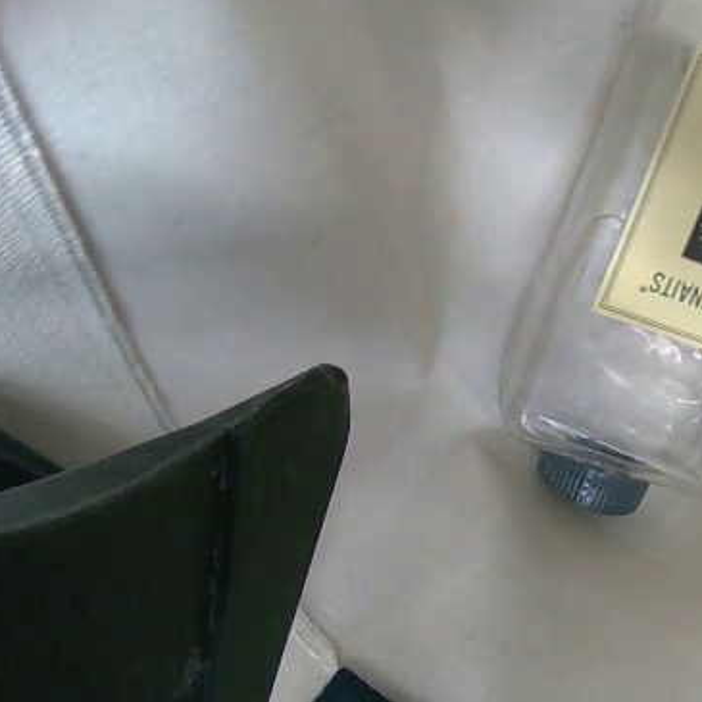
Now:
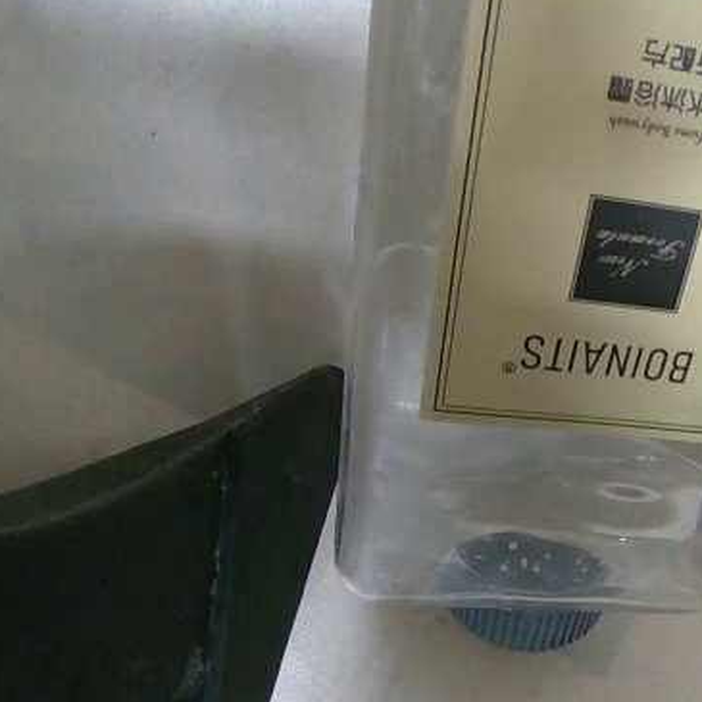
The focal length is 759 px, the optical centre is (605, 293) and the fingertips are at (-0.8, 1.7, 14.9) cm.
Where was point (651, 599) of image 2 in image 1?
[679, 472]
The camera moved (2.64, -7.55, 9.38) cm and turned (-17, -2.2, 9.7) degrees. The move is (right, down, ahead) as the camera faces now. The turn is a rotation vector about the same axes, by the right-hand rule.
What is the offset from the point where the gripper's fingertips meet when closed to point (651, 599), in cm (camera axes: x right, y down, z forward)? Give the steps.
Same point in image 1: (679, 472)
Lens distortion: small
With the camera's turn undone = (679, 472) rotated by (17, 2.2, -9.7) degrees = (716, 228)
Shift in y = 228 - 599 = -371 px
Pixels from centre = 228 - 293 = -65 px
Depth = (focal length × move down - pixels from centre × move ahead) / shift = (759 × (-7.55) - (-65) × 9.38) / (-371) = (-5730.45 - (-609.7)) / (-371) = -5120.75 / (-371) = 13.8 cm
Right of the camera = (x - centre x) × depth / focal length = (651 - 605) × 13.8 / 759 = 0.8 cm
Down from the camera = (y - centre y) × depth / focal length = (599 - 293) × 13.8 / 759 = 5.6 cm
Offset = (right, down, depth) - fingertips = (0.8, 5.6, 13.8) - (-0.8, 1.7, 14.9) = (1.6, 3.9, -1.1) cm
Would closing now pinch that exact spot? maybe
